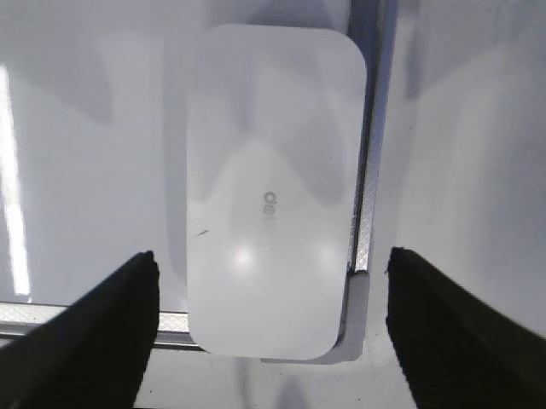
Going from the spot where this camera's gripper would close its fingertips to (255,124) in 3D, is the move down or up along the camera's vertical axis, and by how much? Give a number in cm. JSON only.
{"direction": "up", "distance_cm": 4.7}

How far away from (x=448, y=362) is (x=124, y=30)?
16.6 cm

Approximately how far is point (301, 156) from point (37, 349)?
9.6 cm

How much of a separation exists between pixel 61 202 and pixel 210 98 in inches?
3.93

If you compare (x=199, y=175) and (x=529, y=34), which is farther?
(x=529, y=34)

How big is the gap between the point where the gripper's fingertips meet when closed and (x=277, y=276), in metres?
0.04

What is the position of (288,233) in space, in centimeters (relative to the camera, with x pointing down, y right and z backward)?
(1.6, 0.5, -15.2)

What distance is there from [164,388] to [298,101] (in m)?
0.18

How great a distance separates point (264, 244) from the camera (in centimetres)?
15.4

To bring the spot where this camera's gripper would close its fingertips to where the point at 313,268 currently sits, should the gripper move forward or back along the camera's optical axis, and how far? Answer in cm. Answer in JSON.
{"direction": "forward", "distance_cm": 3.6}

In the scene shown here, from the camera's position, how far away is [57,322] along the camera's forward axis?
8.2 centimetres

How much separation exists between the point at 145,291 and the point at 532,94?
0.565 ft

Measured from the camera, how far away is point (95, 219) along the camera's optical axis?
0.20 m

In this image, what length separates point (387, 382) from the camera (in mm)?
222

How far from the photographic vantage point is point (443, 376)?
0.09 metres

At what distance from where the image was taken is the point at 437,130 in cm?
18.4

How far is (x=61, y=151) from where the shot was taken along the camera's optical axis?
0.19 m

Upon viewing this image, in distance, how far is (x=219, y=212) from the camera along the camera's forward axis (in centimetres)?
15.0

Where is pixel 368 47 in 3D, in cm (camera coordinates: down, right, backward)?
(-5.7, 3.7, -16.8)

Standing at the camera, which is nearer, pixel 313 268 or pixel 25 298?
pixel 313 268

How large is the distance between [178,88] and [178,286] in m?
0.09

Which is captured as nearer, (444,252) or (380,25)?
(380,25)

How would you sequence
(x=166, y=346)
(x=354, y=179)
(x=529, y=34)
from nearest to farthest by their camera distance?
1. (x=354, y=179)
2. (x=529, y=34)
3. (x=166, y=346)

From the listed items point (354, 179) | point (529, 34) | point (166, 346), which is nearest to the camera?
point (354, 179)

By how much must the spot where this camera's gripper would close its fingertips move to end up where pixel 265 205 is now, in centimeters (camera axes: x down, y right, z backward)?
(-1.9, -0.2, -2.8)

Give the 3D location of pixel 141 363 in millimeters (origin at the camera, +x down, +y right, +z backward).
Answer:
(44, -34, -106)

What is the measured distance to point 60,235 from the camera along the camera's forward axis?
19.9 centimetres
